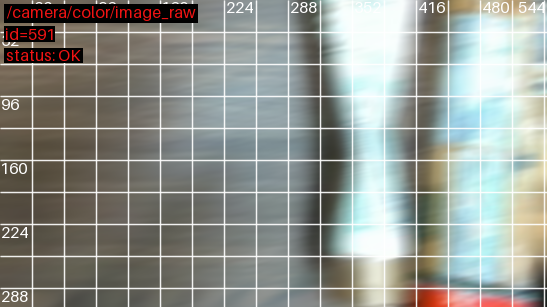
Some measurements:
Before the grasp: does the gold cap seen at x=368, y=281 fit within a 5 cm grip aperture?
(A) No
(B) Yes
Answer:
B
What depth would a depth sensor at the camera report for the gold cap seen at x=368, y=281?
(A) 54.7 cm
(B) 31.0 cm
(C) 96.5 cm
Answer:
B
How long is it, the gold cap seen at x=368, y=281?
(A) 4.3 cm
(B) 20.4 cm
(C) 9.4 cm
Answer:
A
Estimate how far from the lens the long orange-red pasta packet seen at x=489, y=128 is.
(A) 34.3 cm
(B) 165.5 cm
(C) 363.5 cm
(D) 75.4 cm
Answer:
A
